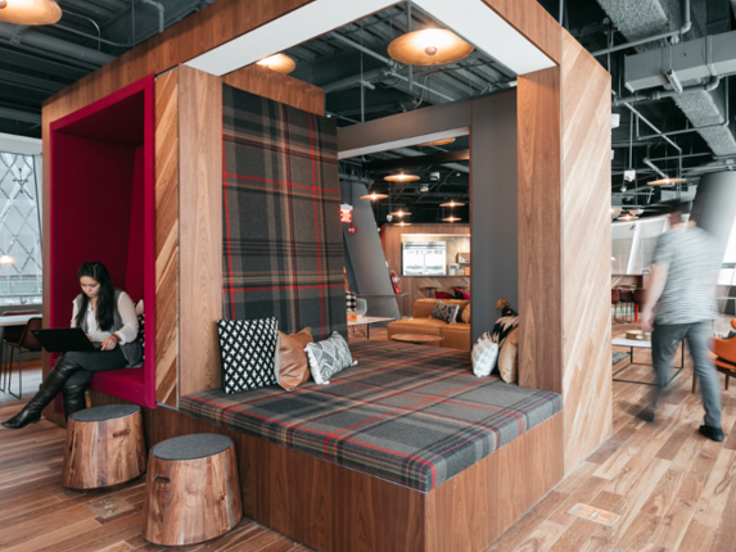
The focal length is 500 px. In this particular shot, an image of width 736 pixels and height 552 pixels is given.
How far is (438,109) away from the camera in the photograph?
15.1 ft

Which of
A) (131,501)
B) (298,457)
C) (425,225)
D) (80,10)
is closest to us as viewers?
(298,457)

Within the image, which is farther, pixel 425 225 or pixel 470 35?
pixel 425 225

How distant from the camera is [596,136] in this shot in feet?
12.4

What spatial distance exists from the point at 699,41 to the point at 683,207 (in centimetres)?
202

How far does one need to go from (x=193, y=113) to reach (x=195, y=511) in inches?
90.6

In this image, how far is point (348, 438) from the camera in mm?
2298

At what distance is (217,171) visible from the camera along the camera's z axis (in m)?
3.36

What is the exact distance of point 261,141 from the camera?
373cm

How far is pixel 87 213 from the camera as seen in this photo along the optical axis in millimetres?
4578

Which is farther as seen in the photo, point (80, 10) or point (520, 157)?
point (80, 10)

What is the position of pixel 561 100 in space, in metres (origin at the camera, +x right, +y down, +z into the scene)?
(1.25, -1.13, 3.18)

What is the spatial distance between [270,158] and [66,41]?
3031 mm

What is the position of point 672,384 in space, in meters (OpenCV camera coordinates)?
(3.42, 1.21, 5.60)

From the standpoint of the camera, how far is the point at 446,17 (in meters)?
2.51

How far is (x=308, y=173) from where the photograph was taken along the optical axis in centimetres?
414

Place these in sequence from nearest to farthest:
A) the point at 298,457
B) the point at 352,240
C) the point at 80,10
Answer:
the point at 298,457 → the point at 80,10 → the point at 352,240

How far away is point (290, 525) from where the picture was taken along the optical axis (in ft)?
8.31

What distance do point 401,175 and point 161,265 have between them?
7043 mm

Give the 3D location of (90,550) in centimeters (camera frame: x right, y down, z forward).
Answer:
(-133, 131, 246)

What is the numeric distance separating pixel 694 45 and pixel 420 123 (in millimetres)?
2777

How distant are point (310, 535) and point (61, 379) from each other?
2439mm
